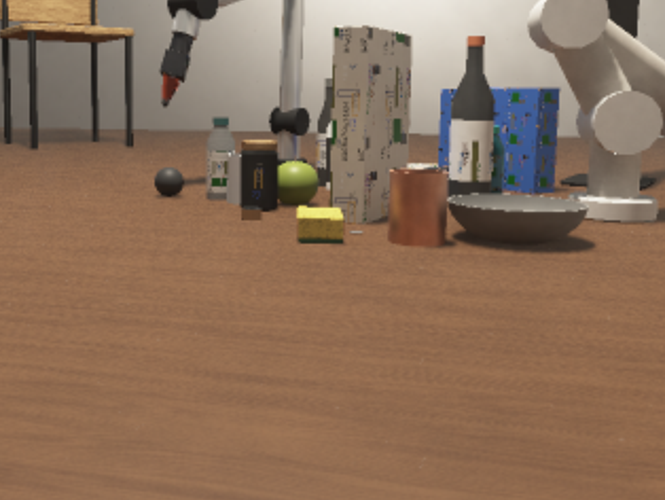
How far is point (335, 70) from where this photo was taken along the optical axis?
110.7 cm

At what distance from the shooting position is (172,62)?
1451mm

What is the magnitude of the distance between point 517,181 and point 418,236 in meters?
0.694

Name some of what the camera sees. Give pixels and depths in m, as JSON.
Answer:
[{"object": "mug", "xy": [418, 208], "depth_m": 0.963}, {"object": "bowl", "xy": [513, 221], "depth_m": 0.959}, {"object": "box", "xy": [369, 117], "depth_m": 1.113}, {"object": "sponge", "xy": [318, 225], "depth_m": 0.967}]

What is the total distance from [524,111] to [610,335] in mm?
1008

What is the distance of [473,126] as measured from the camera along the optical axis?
1.376 m

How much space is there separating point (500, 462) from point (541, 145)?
123.9 centimetres

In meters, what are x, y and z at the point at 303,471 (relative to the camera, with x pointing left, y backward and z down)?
(0.015, -0.381, 0.109)

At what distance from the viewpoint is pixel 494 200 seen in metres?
1.119

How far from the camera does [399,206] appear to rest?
97.3 cm

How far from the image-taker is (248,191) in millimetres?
1221

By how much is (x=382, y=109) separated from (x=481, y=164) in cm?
31.0

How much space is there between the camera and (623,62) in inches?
48.27

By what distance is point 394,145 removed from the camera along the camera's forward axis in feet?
4.000

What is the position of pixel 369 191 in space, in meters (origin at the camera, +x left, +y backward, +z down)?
(-0.054, -1.143, -0.089)
